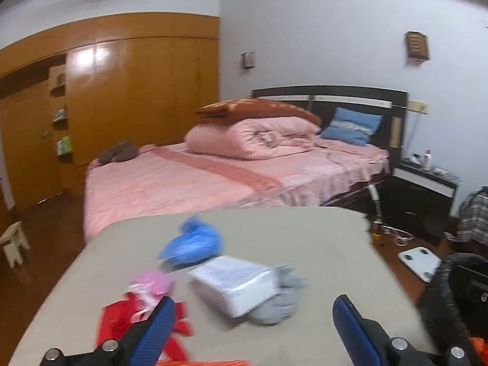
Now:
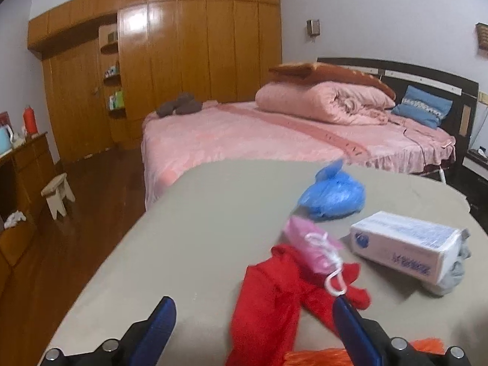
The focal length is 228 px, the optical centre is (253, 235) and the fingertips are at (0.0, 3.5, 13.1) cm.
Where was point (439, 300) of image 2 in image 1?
[271, 327]
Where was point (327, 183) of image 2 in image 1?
[185, 235]
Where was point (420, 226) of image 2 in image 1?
[238, 267]
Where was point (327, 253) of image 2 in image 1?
[142, 298]
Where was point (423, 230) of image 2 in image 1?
[234, 271]
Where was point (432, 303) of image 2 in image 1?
[260, 330]
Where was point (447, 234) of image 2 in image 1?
[251, 273]
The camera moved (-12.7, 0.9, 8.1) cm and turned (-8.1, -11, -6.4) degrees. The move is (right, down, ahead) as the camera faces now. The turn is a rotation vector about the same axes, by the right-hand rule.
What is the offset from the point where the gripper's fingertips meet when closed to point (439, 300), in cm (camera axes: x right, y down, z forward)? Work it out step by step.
Same point in image 1: (271, 327)
Lens distortion: too large to triangulate
Depth ≈ 16.2 cm
Right of the camera ≈ 18.3 cm
Down from the camera ≈ 6.3 cm
Offset = (right, down, depth) - fingertips = (18.3, 6.3, 16.2) - (0.0, 3.5, 13.1) = (18.3, 2.8, 3.1) cm
Is that point where the fingertips would close? no
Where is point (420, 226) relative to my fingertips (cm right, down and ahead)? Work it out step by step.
Same point in image 1: (238, 267)
Lens distortion: too large to triangulate
Depth ≈ 16.9 cm
Right of the camera ≈ 15.4 cm
Down from the camera ≈ -0.9 cm
Offset = (right, down, depth) - fingertips = (15.4, -0.9, 16.9) - (0.0, 3.5, 13.1) = (15.4, -4.4, 3.8) cm
Is that point where the fingertips would close? no
